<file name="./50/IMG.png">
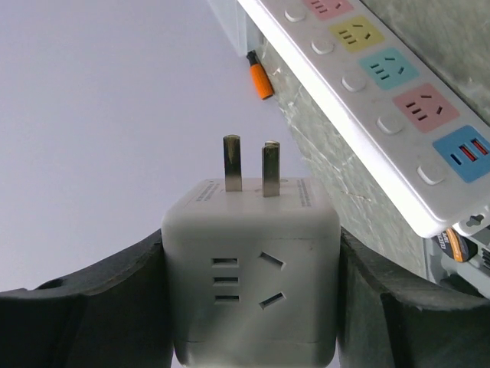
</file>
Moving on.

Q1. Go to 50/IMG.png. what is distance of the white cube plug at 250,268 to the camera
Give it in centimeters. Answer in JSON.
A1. {"answer_cm": 10}

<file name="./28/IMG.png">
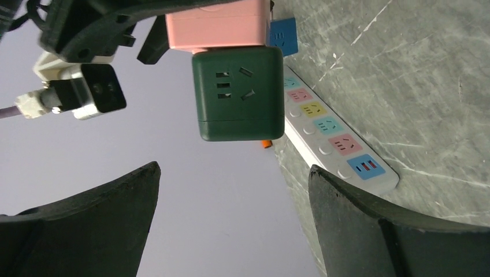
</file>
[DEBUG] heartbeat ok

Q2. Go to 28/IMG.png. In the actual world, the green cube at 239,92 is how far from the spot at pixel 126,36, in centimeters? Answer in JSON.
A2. {"answer_cm": 12}

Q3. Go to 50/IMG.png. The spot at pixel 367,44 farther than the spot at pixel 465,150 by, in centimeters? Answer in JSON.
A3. {"answer_cm": 5}

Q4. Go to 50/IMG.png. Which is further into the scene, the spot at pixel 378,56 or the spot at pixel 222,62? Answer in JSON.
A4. {"answer": "spot at pixel 222,62"}

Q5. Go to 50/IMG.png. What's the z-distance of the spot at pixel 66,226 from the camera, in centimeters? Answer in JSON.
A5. {"answer_cm": 60}

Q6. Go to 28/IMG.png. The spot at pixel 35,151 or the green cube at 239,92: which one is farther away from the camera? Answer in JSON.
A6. {"answer": "spot at pixel 35,151"}

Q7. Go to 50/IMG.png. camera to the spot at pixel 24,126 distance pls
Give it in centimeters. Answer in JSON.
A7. {"answer_cm": 57}

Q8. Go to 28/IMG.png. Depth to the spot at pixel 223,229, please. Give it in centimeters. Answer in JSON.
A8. {"answer_cm": 70}

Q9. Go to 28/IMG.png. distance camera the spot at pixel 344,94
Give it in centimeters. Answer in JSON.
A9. {"answer_cm": 35}

